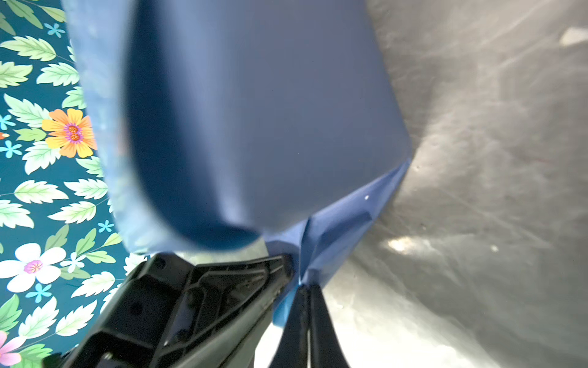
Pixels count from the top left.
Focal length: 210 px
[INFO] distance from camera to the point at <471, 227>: 78 millimetres.
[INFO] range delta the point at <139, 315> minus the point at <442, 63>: 48 millimetres.
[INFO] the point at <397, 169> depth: 88 millimetres.
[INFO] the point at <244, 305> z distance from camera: 113 millimetres.
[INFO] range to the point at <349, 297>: 122 millimetres.
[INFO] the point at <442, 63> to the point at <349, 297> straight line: 118 millimetres.
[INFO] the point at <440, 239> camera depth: 85 millimetres.
